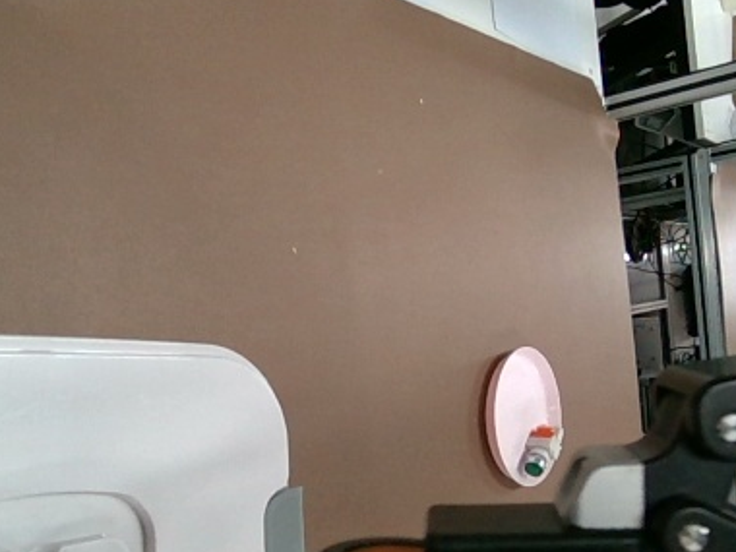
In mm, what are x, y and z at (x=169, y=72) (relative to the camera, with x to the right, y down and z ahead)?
(-155, -158, 613)

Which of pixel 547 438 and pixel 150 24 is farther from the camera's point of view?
pixel 547 438

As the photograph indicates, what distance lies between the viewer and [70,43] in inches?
21.59

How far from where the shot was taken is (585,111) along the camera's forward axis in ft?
4.157

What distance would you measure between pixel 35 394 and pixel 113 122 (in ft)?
0.933

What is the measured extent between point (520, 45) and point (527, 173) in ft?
0.629

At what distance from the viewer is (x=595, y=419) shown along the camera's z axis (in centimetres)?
117.3

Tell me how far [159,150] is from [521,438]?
59.9 centimetres

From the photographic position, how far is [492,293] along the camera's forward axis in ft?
3.160

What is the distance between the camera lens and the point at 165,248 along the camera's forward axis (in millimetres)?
586

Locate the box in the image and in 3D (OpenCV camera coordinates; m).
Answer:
[4,446], at (-0.157, 0.074, 0.323)

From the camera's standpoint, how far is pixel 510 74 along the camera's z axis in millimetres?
1071

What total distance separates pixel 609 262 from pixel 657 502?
1.153 m

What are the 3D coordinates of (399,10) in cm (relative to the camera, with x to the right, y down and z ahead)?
(3.7, -29.6, 87.7)

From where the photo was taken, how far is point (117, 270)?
0.552m

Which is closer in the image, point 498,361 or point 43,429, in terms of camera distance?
point 43,429

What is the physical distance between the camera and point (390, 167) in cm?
82.3

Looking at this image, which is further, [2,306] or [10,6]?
[10,6]
